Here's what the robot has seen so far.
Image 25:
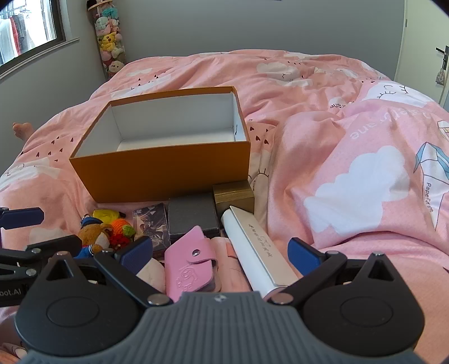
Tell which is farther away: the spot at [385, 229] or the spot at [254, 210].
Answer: spot at [254, 210]
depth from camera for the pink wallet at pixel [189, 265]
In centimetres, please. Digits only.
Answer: 23.5
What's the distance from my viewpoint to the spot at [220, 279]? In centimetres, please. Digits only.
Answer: 21.8
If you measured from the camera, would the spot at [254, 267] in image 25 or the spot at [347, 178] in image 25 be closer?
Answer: spot at [254, 267] in image 25
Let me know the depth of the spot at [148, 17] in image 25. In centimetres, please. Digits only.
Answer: 149.0
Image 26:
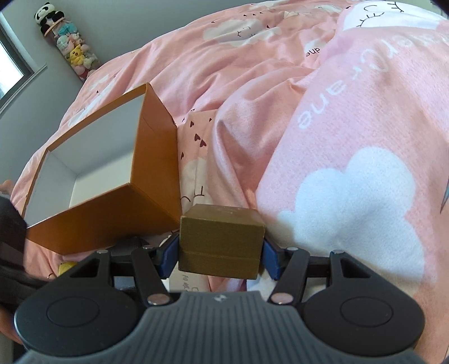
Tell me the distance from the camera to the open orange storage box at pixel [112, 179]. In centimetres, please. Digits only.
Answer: 38.4
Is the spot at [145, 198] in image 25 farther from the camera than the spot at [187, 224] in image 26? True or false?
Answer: True
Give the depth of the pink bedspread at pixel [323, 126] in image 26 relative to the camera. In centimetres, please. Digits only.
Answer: 12.5
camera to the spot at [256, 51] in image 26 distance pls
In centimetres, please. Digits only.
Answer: 43.6
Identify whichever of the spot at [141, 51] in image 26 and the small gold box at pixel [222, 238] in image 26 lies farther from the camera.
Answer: spot at [141, 51] in image 26
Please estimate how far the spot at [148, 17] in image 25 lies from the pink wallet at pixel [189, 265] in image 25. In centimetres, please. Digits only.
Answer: 231.3
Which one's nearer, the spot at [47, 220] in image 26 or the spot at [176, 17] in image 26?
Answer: spot at [47, 220] in image 26
